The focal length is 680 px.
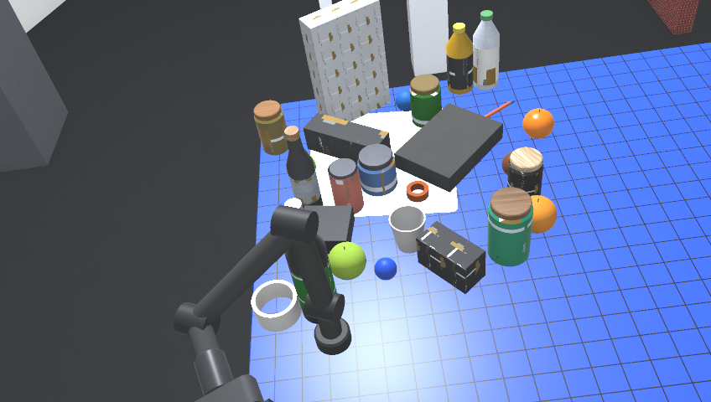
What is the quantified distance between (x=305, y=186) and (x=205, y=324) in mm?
460

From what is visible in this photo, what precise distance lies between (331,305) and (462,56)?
817mm

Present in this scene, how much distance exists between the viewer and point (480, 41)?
169.2 centimetres

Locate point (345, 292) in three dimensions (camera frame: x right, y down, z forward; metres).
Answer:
(-0.021, 0.187, 1.378)

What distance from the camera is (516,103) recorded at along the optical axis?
1735 mm

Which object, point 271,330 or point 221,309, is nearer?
point 221,309

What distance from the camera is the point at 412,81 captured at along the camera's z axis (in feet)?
5.427

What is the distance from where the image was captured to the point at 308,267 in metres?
1.091

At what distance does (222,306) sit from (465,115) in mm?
835

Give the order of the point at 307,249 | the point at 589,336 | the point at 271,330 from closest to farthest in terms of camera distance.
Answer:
the point at 307,249
the point at 589,336
the point at 271,330

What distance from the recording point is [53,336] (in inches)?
100.74

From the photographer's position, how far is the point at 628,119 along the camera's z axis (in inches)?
64.52

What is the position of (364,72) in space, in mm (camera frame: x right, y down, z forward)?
(22, -323, 1693)

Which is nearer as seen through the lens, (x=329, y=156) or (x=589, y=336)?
(x=589, y=336)

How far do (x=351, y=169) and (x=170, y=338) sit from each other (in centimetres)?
135.5

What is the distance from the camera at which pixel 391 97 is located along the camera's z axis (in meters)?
1.818

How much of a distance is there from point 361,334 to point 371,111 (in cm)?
69.0

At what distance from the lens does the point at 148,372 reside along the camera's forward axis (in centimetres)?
239.2

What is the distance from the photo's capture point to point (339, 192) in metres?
1.476

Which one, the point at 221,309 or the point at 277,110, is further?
the point at 277,110

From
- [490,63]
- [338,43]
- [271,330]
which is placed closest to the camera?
[271,330]

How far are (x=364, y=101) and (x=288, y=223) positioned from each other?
805 mm

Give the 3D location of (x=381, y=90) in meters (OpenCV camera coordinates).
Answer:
(0.069, -0.287, 1.761)
